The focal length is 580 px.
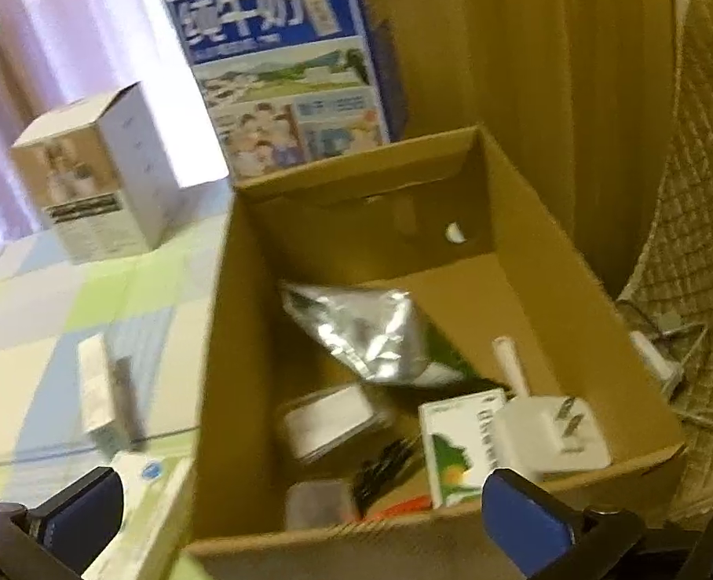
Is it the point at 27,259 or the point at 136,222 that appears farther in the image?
the point at 27,259

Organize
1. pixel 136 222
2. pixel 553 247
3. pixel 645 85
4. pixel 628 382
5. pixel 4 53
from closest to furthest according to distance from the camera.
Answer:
1. pixel 628 382
2. pixel 553 247
3. pixel 136 222
4. pixel 645 85
5. pixel 4 53

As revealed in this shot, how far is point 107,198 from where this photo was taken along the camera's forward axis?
634mm

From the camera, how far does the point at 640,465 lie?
204 millimetres

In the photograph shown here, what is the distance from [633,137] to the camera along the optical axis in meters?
0.863

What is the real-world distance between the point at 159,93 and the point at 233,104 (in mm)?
970

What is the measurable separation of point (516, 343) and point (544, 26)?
52.4 cm

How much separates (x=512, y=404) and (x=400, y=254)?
21.7 centimetres

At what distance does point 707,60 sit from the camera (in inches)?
24.79

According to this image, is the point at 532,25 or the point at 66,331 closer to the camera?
the point at 66,331

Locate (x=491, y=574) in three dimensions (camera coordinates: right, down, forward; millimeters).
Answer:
(61, 122, 232)

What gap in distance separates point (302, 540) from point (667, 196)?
2.632 feet

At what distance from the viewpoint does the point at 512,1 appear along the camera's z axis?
0.714m

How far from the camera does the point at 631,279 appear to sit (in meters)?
0.930

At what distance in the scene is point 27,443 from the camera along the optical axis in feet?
1.532

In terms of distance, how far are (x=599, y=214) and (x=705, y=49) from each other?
368 millimetres

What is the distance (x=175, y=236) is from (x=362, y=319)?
35.4cm

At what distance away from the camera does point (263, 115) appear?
2.146 ft

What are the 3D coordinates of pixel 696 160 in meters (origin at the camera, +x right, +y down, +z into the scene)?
(0.475, -0.186, 0.710)

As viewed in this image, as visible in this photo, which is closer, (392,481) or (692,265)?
(392,481)

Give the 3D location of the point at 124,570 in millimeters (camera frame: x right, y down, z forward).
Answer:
(-145, 177, 322)

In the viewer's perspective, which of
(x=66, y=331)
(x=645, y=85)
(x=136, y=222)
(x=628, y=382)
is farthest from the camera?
(x=645, y=85)

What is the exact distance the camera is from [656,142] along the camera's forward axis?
2.864 feet
